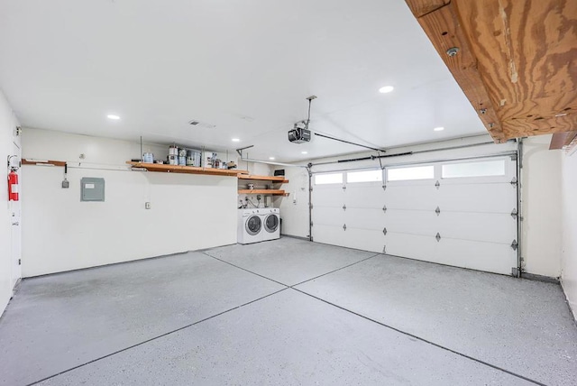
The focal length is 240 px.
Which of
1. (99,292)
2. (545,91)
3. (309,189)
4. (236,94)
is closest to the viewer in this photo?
(545,91)

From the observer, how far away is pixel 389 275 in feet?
13.0

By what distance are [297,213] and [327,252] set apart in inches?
82.1

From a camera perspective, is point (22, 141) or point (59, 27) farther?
point (22, 141)

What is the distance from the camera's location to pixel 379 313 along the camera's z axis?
2.68m

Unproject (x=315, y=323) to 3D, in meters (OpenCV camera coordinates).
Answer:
(0.27, 1.33, 2.48)

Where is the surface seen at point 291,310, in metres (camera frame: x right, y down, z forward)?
(0.04, 1.33, 2.74)

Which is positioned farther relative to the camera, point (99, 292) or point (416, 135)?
point (416, 135)

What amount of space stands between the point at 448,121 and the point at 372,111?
4.30 feet

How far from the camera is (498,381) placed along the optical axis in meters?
1.70

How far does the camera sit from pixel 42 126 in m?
3.79

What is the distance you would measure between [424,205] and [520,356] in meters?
3.25

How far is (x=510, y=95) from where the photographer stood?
3.12ft

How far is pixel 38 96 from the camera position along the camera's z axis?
266cm

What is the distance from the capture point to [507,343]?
2135mm

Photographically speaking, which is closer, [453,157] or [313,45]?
[313,45]

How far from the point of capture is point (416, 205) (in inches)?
198

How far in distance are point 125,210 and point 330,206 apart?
4.72 m

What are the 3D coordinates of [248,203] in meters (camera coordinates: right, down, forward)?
(-1.24, 0.32, 7.48)

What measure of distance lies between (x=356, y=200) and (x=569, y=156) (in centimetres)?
363

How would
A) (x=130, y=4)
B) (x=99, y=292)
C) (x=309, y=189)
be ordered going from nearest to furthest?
(x=130, y=4) → (x=99, y=292) → (x=309, y=189)

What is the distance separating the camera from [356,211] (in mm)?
6039

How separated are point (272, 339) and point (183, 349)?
2.50 feet
